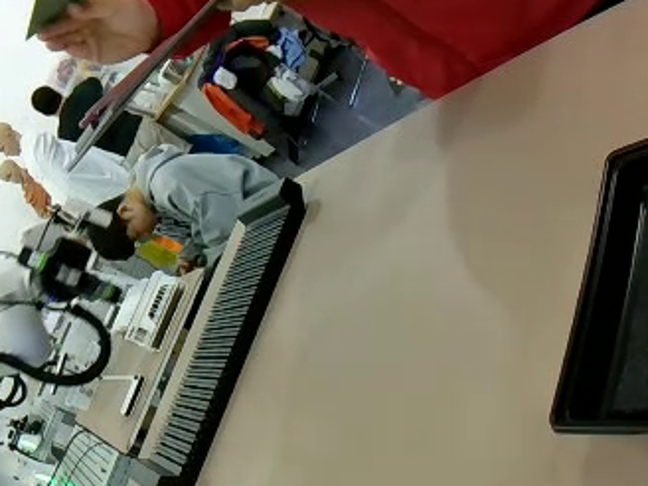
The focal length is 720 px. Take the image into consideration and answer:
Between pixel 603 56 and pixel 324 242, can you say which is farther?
pixel 324 242

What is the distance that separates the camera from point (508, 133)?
0.63m

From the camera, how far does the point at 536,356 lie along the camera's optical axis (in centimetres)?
46.1

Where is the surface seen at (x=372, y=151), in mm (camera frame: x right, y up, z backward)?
(62, 118, -902)

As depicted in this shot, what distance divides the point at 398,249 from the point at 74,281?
496 mm

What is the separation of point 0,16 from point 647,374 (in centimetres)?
600.9

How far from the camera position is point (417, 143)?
0.80 m

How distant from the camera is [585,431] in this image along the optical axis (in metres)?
0.35

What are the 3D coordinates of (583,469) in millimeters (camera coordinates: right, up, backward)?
(152, -127, -377)

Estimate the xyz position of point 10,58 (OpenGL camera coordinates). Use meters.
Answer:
(-2.516, 1.558, -5.283)

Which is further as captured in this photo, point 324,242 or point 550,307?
point 324,242

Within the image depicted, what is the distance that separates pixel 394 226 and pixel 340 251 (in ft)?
0.36

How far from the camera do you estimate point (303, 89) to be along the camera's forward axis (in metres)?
4.32

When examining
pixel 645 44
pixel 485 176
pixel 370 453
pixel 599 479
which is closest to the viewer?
pixel 599 479

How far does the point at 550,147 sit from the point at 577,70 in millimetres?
80

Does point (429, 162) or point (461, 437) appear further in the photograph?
point (429, 162)

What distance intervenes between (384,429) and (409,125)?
400mm

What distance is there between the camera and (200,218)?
8.662 feet

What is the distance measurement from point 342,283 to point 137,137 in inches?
148.93

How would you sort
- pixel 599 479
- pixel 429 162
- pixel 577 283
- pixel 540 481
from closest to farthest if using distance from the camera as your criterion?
pixel 599 479
pixel 540 481
pixel 577 283
pixel 429 162

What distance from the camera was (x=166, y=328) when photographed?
210.6 cm

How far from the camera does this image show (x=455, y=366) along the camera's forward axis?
53.5cm

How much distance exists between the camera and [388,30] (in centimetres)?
75.4
